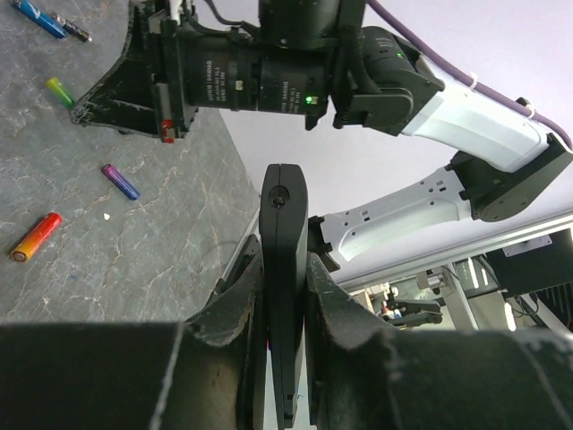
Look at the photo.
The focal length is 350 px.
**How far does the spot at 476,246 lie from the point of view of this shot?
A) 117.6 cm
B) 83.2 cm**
B

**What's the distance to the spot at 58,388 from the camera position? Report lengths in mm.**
30 mm

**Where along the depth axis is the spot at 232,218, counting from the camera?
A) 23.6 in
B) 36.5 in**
A

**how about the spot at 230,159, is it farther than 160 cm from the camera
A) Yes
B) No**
B

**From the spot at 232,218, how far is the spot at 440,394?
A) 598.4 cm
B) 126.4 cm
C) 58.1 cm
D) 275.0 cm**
C

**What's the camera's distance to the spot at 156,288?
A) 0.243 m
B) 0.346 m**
B

